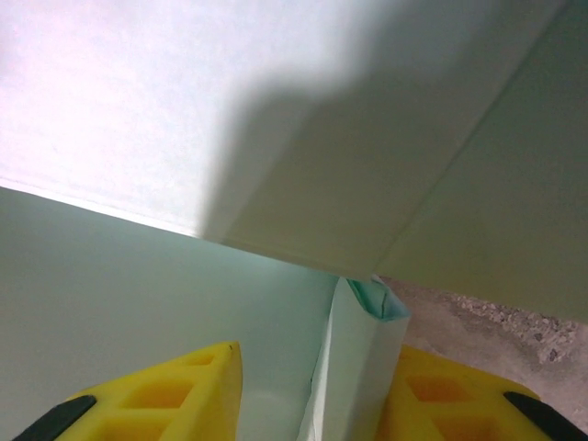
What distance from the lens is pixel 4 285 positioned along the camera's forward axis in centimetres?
10.4

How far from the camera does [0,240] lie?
10.2cm

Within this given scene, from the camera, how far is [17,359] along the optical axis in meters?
0.109

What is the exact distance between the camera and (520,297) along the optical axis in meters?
0.096

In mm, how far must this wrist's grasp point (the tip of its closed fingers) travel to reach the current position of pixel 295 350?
9

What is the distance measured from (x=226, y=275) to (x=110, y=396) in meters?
0.042

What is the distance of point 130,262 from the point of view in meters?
0.102

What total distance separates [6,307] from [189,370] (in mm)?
71

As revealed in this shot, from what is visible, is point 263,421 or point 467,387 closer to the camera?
point 467,387

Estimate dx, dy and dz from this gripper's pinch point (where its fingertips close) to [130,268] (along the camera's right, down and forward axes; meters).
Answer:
(-0.049, -0.022, 0.009)

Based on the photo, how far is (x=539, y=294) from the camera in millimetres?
95

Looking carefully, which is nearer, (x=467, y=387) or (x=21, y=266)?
(x=467, y=387)

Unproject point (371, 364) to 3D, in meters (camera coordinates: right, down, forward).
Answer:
(0.013, 0.025, 0.063)

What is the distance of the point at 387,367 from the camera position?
0.207 ft

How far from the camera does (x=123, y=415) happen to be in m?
0.059

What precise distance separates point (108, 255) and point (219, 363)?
4.9 centimetres

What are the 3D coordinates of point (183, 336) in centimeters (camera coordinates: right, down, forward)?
(-3.3, 3.4, 10.5)

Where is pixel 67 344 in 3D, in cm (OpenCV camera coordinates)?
(-6.8, 3.7, 10.7)

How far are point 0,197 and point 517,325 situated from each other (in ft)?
0.490

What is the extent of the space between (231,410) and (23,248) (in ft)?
0.249

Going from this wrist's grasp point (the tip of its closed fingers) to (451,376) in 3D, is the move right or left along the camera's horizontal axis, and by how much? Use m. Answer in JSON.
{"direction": "right", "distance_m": 0.030}

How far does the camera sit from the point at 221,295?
102mm

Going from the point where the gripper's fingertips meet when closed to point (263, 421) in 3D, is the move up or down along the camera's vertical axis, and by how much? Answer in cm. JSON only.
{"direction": "down", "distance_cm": 2.5}

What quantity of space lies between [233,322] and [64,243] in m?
0.053
